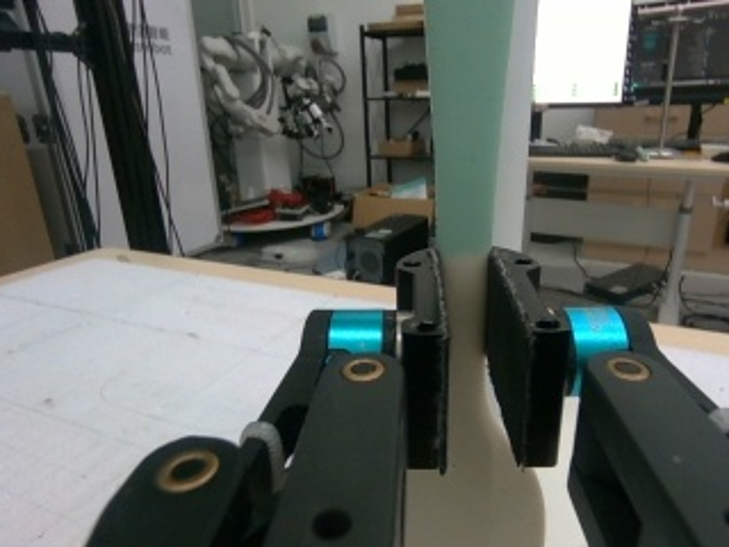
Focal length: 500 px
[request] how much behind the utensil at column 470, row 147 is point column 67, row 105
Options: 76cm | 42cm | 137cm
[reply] 137cm
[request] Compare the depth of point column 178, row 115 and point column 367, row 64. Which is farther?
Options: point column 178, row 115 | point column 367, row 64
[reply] point column 367, row 64
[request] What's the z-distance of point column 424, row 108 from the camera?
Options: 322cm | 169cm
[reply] 322cm
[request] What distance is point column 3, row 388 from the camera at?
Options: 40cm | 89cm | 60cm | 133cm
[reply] 40cm
